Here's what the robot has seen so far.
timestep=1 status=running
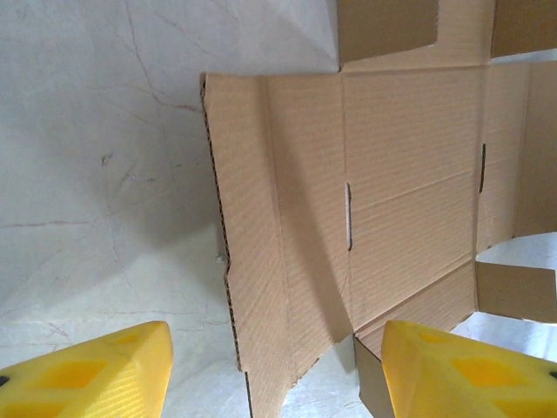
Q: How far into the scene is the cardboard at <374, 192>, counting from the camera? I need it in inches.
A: 7.7 in
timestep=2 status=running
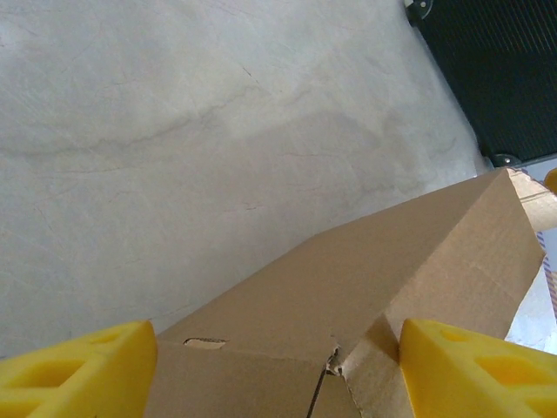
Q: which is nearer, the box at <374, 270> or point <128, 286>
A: the box at <374, 270>
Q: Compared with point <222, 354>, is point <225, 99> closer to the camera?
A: no
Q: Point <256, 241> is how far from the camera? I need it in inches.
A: 9.8 in
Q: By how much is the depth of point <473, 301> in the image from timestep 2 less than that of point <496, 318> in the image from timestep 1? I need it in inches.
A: 8.6 in
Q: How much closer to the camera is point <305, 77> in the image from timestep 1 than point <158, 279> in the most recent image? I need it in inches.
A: 1.9 in
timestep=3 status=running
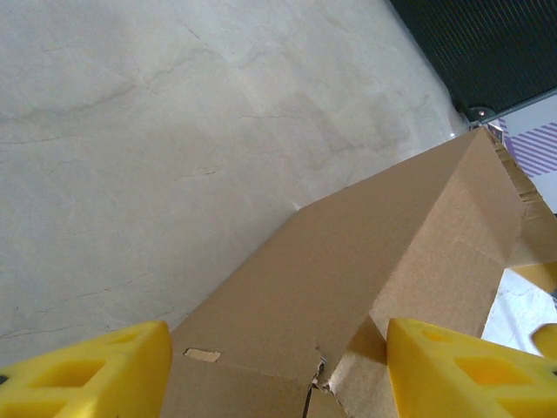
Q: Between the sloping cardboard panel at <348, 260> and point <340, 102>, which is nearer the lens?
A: the sloping cardboard panel at <348, 260>
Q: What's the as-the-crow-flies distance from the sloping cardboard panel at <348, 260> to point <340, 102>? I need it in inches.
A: 10.5 in
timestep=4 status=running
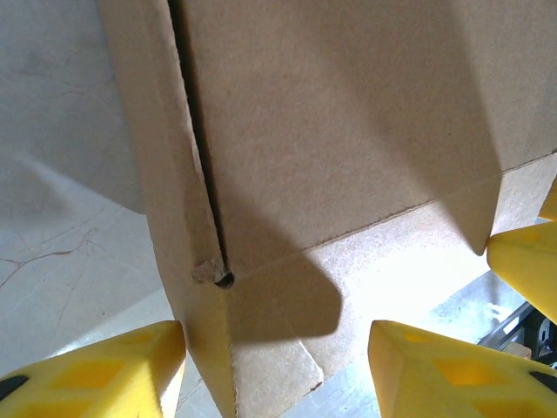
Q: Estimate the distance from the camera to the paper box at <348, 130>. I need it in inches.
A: 2.8 in
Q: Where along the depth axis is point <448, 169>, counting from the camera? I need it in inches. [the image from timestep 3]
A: 5.6 in
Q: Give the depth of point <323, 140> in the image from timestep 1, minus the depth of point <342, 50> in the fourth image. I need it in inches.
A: 4.0 in
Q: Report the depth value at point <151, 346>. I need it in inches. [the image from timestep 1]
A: 3.1 in
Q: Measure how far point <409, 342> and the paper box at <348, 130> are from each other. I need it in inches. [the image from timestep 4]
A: 1.9 in
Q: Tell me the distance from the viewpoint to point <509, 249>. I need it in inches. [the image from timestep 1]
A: 12.9 in
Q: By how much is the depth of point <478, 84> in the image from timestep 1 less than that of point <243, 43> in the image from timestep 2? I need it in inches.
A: 1.8 in
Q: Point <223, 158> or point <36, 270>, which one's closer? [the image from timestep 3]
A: point <36, 270>
